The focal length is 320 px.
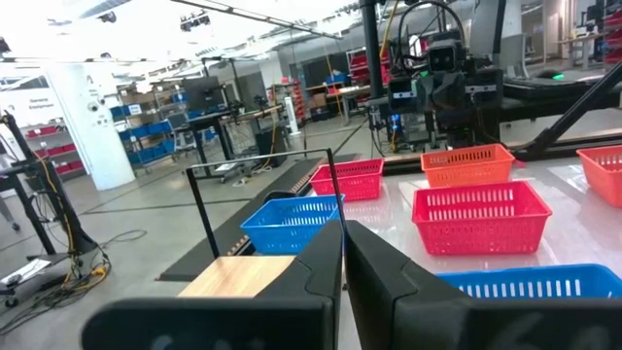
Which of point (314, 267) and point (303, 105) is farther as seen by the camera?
point (303, 105)

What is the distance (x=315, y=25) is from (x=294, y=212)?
150.23 inches

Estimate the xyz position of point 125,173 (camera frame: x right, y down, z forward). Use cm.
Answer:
(-233.2, -5.3, 387.8)

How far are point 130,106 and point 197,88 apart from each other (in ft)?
3.55

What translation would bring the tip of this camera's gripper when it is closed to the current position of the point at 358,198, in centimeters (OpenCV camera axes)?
(6.9, 1.9, 45.6)

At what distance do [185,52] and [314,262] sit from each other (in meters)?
4.49

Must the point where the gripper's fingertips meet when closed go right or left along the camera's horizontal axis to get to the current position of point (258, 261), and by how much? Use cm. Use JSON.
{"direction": "left", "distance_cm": 7.3}

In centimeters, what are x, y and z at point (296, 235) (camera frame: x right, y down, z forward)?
(-2.5, 8.5, 46.3)

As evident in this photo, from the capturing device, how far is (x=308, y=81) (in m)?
3.93

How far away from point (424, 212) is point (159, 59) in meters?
4.29

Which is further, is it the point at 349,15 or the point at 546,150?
the point at 349,15

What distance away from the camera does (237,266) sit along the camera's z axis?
352 mm

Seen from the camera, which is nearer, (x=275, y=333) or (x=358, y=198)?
(x=275, y=333)

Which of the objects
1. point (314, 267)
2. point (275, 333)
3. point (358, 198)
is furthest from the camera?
point (358, 198)

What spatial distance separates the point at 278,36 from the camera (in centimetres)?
388.4

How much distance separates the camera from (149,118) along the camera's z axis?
4019mm

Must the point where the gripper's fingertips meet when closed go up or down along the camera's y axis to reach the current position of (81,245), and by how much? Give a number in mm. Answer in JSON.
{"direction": "down", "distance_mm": 439}

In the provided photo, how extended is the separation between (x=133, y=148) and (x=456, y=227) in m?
4.33

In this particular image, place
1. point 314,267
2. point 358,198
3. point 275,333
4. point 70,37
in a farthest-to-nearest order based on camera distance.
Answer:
point 70,37
point 358,198
point 314,267
point 275,333

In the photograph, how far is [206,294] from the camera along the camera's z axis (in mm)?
318

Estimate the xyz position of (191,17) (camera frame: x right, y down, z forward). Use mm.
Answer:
(-1485, -1947, 3804)

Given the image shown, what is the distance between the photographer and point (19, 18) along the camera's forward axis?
10.253ft

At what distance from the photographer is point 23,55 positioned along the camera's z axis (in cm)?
324.8

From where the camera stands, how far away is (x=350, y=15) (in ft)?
12.45

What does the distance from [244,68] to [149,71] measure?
47.39 inches

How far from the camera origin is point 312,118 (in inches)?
155.57

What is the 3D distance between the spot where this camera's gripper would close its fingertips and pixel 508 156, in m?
0.51
